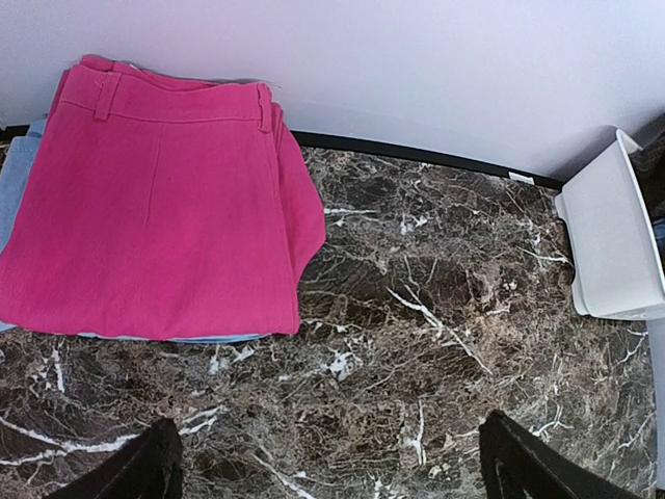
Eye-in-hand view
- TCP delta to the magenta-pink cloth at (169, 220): Left 12.3 cm; up 0.3 cm; forward 18.3 cm
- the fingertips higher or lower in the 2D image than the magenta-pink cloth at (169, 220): Lower
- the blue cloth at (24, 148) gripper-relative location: Left 29.7 cm; up 7.6 cm; forward 20.8 cm
